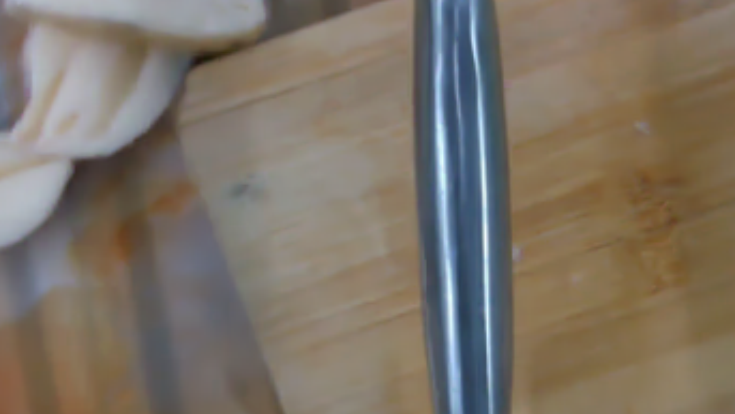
Estimate the camera's range to the point at (564, 18). [cm] Number only.
Answer: 31.7
What's the distance to the point at (309, 114) from the camera position? [cm] Number only.
Answer: 32.2
Work out how far the point at (208, 20) is from the camera's viewpoint. [cm] Number only.
Answer: 31.1
Can you tell how far the point at (568, 331) is from the camera? [cm] Number only.
Answer: 31.1
In this picture, how far from the camera is the point at (684, 258)? [cm] Number only.
Answer: 30.9
What depth does the camera see the point at (697, 232) at? [cm] Number only.
Answer: 30.9
